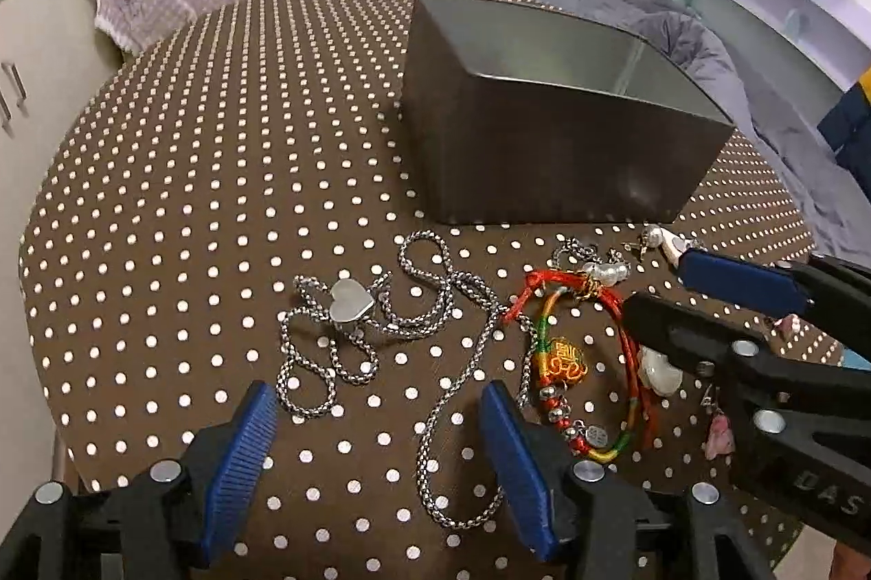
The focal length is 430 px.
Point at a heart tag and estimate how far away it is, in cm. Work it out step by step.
Location: (354, 300)
Edges: (331, 318), (362, 286)
Span in pixels = √((362 − 331)² + (318 − 286)²) = 45 px
Real span ≈ 1.3 cm
Distance = focal length × real span / span in pixels = 430 × 1.3 / 45 = 12.4 cm
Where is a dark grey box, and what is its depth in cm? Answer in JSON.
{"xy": [537, 117], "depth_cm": 12.7}
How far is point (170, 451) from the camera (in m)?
0.109
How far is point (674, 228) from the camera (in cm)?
18.5
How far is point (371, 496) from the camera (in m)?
0.108
